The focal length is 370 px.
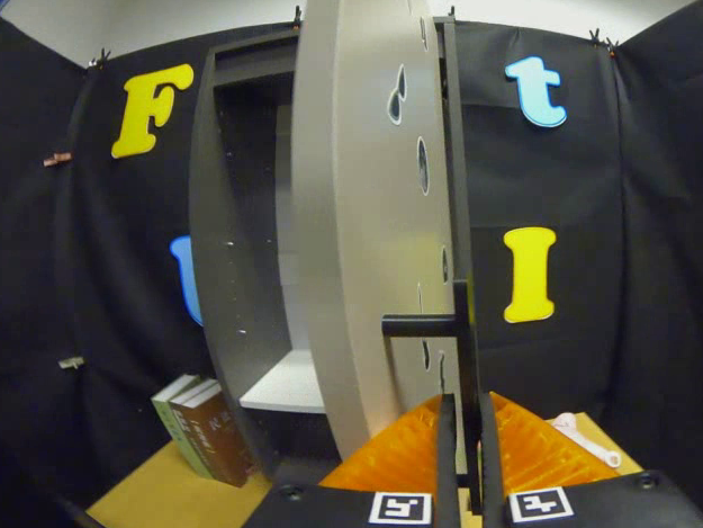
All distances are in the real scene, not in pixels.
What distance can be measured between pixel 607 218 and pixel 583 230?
4.11 inches

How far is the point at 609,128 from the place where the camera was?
0.866 m

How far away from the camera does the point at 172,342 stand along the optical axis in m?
0.922

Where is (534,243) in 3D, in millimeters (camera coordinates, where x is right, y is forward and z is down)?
(498, 919, -60)

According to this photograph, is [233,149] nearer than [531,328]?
Yes

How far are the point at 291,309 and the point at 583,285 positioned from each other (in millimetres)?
819

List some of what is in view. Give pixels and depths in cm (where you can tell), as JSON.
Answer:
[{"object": "dark cabinet", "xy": [239, 212], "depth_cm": 61.9}, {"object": "white shelf", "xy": [286, 386], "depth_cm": 59.8}, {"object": "cabinet door", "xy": [362, 189]}, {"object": "brown bench", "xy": [171, 516]}]

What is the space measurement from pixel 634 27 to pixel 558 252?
1.156 m

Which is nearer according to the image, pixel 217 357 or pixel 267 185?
pixel 217 357

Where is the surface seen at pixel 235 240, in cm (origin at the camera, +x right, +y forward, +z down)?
(-19.9, 60.5, -4.1)

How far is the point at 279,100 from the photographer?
702mm

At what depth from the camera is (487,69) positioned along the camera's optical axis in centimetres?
86.1

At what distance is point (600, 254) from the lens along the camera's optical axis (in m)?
0.918

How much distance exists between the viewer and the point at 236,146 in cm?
59.8

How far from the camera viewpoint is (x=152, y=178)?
882mm

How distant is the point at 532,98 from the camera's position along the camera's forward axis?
0.867 m

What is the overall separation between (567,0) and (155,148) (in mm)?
1514
